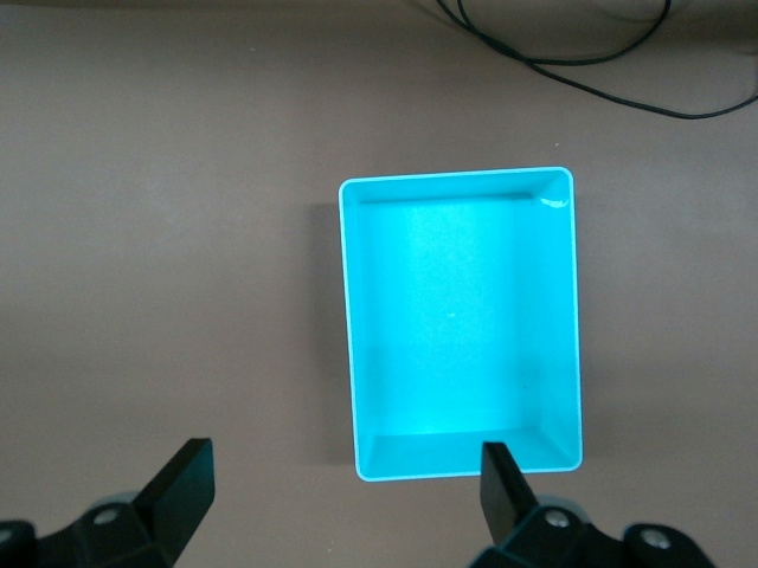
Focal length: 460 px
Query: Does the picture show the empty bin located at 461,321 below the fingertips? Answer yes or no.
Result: no
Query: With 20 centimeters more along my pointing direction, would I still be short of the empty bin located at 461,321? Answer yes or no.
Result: yes
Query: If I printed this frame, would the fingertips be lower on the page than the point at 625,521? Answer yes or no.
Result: no
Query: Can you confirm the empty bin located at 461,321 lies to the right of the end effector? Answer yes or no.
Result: yes
